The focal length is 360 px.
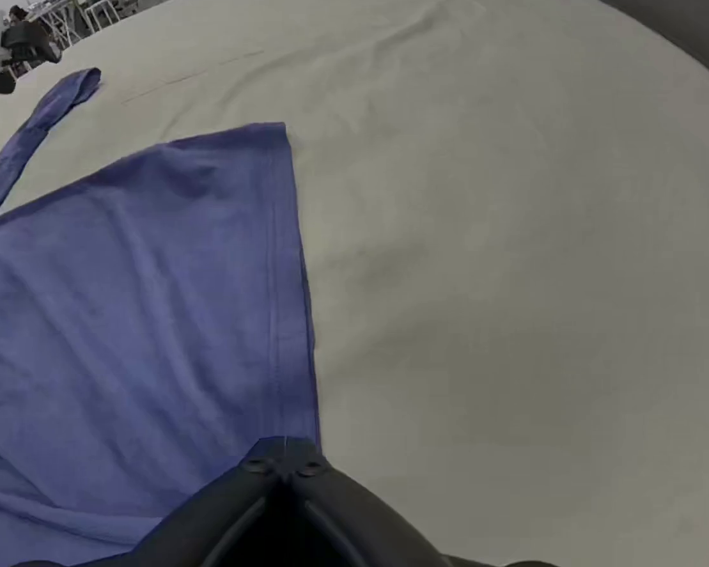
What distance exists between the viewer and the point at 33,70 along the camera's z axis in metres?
0.74

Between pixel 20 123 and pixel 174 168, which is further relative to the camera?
pixel 20 123

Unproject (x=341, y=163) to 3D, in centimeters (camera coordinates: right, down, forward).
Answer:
(-0.6, -7.7, 22.5)

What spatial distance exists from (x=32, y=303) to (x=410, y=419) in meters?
0.24

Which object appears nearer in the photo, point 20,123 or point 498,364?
point 498,364

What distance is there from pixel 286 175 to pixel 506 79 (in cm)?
22.2

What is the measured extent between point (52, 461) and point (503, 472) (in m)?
0.21

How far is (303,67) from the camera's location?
314 millimetres

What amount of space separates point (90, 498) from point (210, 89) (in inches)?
14.23

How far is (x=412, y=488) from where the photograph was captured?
0.414ft

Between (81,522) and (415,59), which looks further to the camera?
(415,59)

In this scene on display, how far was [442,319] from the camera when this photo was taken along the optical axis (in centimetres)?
16.3

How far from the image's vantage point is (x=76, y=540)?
0.353ft

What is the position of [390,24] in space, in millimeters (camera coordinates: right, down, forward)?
(58, -309, 369)

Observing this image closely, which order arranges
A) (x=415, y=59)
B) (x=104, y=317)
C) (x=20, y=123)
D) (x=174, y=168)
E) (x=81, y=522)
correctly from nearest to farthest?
(x=81, y=522), (x=104, y=317), (x=174, y=168), (x=415, y=59), (x=20, y=123)

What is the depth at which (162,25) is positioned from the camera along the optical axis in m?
0.56

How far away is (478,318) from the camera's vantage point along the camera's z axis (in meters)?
0.16

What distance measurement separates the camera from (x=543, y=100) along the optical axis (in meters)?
0.26

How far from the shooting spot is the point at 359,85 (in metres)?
0.28

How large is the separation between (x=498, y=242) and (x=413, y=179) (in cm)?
6.4

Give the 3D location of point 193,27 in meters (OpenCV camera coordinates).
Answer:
(-0.255, -0.450, 0.485)

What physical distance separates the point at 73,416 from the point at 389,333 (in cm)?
16.6

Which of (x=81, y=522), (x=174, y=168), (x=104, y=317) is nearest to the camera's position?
(x=81, y=522)
